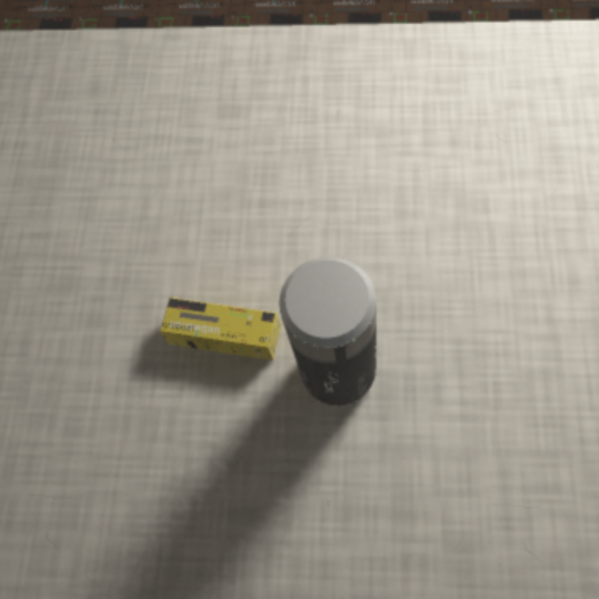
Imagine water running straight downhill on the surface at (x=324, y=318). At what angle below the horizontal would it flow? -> 0 deg
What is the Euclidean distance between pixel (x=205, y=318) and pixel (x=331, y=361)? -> 13.3cm
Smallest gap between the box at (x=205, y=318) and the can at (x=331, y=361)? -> 2.0cm
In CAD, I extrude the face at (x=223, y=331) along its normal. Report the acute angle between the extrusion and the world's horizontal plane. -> 89 deg
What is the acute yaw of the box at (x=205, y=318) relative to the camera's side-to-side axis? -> 11 deg
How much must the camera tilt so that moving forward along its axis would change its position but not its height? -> 67 deg
